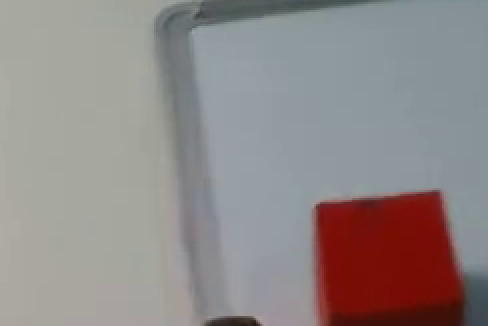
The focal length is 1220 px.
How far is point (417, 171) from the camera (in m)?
0.541
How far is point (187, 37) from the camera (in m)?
0.602
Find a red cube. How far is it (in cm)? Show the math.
Position in the image: (385, 287)
Edge pixels: (317, 298), (462, 284)
Span in pixels = sqrt((462 - 317)**2 + (298 - 284)**2) = 146 px
Actual span ~ 5.2 cm
Distance from the camera = focal length * actual span / span in pixels = 1220 * 5.2 / 146 = 43.5 cm
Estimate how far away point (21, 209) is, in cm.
52.7
